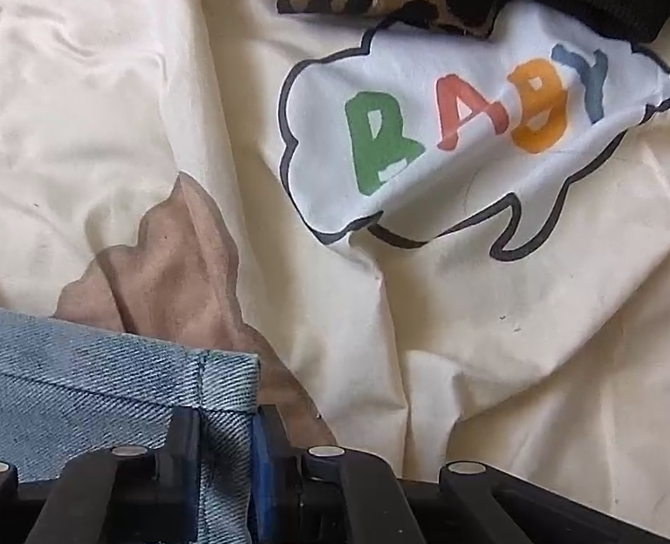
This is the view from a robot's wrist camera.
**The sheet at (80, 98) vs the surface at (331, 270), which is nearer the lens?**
the surface at (331, 270)

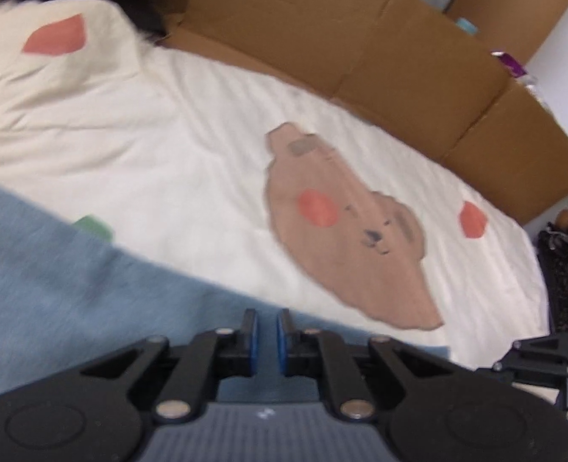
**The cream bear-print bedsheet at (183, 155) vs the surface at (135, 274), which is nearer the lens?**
the surface at (135, 274)

